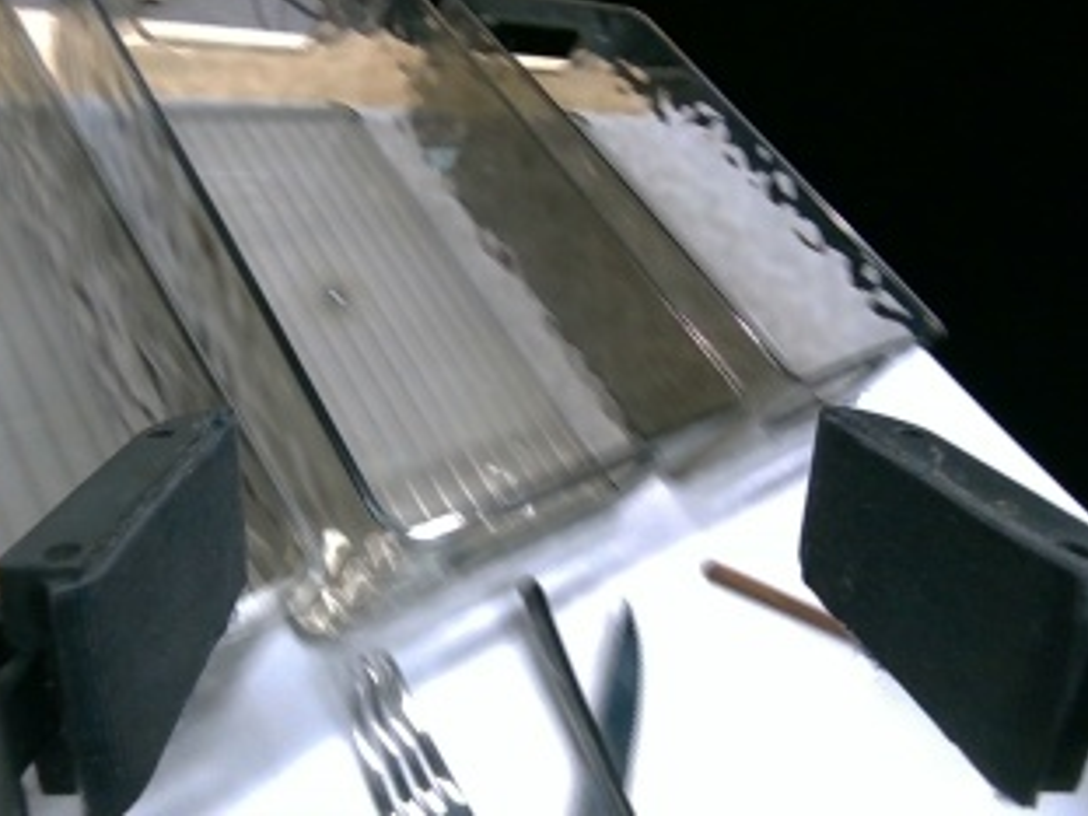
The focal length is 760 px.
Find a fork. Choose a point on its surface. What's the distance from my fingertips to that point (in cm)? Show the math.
Where the fingertips would meet: pixel (529, 446), depth ≈ 11.4 cm
Fork: pixel (411, 782), depth ≈ 21.5 cm
Ahead = object depth - fingertip depth = 21.5 - 11.4 = 10.1 cm
Right of the fingertips ≈ -2.5 cm
Down from the fingertips ≈ 10.2 cm
Total distance = √(ahead² + right² + down²) = √(10.1² + (-2.5)² + 10.2²) = 14.6 cm
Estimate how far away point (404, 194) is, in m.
0.380
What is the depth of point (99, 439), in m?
0.236
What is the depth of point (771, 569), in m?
0.333
